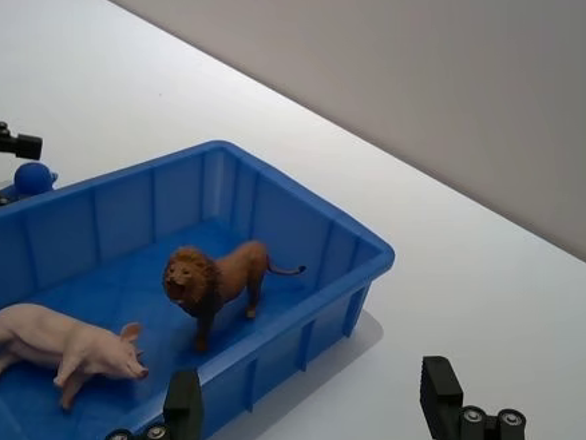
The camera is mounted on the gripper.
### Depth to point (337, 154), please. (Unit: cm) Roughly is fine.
59 centimeters

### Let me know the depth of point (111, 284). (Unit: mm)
374 millimeters

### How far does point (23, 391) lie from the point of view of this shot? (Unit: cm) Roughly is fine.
30 centimeters

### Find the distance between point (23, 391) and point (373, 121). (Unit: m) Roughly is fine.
0.46 meters

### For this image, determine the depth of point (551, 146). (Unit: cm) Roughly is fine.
49 centimeters

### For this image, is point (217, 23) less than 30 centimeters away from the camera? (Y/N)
N

